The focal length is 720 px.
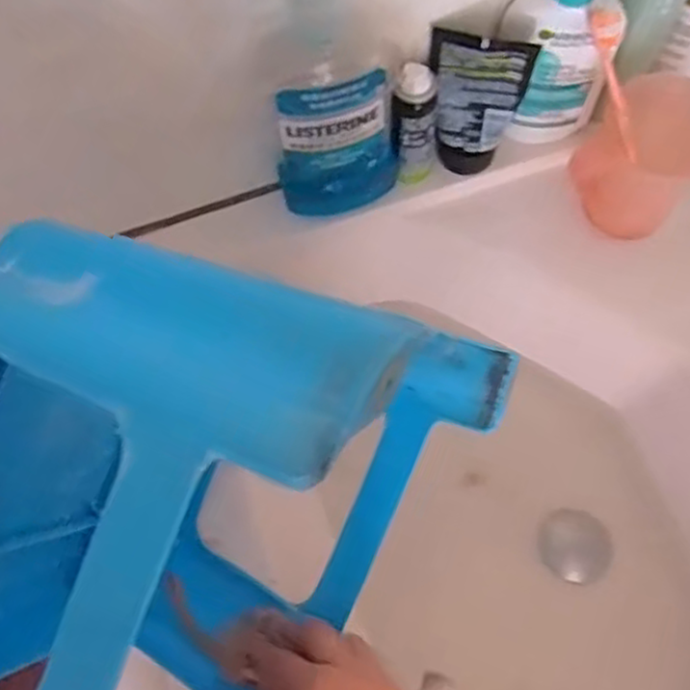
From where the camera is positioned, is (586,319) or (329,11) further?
(586,319)

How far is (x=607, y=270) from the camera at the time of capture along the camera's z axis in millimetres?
615

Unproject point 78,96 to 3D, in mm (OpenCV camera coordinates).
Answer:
(-164, -152, 445)

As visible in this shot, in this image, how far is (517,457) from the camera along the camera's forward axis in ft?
2.125

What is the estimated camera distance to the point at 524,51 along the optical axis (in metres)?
0.495

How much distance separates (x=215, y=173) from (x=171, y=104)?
0.305ft

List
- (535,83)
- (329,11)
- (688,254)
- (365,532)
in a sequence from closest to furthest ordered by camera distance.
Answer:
(329,11), (365,532), (535,83), (688,254)

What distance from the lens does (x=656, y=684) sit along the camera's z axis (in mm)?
566

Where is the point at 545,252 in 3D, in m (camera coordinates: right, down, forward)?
(0.174, -0.080, 0.626)

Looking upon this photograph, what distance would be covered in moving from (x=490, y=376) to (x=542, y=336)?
23.9cm

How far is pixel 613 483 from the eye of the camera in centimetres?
62.1

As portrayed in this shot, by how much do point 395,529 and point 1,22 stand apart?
1.608ft

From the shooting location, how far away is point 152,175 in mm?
547

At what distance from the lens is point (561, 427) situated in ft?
2.094

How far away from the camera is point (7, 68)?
1.327ft

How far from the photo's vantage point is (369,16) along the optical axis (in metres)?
0.461

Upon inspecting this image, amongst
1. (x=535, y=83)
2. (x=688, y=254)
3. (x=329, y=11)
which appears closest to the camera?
(x=329, y=11)

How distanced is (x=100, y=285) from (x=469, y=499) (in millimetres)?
455

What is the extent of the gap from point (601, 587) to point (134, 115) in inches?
20.59

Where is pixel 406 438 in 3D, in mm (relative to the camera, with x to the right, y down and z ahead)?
(39, 60, 466)

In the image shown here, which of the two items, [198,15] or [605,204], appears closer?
[198,15]

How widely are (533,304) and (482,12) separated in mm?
244

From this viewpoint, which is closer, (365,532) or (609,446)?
(365,532)
